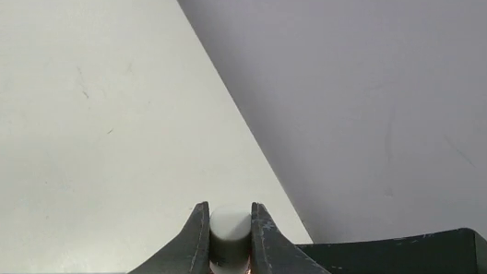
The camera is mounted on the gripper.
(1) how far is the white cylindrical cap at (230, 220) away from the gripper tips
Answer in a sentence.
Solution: Distance from the claw tips to the white cylindrical cap at (230, 220) is estimated at 23mm.
